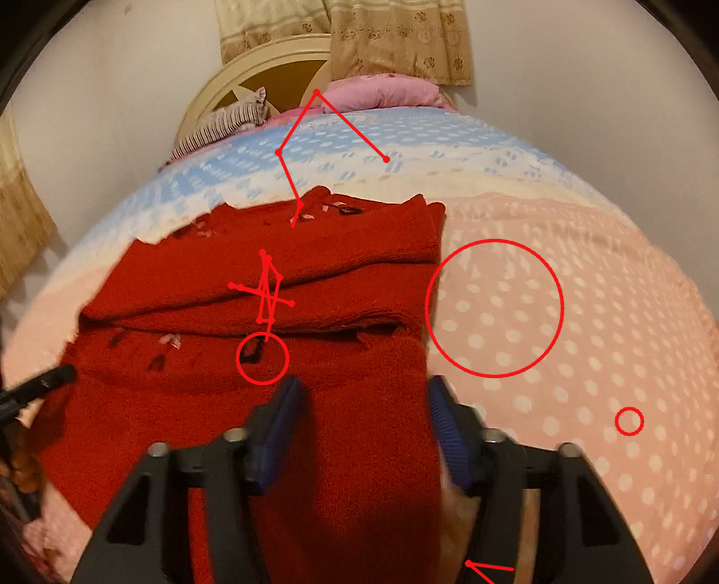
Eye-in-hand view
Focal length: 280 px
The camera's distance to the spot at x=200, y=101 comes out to one thousand one hundred seventy-seven millimetres.
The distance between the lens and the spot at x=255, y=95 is one thousand one hundred eighty-seven millimetres.
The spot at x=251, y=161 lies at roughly five hundred fifty millimetres from the camera.
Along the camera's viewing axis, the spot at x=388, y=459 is ninety-three millimetres out.
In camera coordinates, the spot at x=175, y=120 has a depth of one thousand two hundred thirty-two millimetres.
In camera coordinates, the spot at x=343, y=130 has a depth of six hundred thirty-four millimetres.
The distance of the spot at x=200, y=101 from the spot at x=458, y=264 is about one thousand nine hundred eighty-eight millimetres.
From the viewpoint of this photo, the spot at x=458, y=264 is one hundred ninety-five millimetres away.
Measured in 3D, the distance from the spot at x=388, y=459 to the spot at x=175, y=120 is two thousand one hundred ninety-six millimetres.
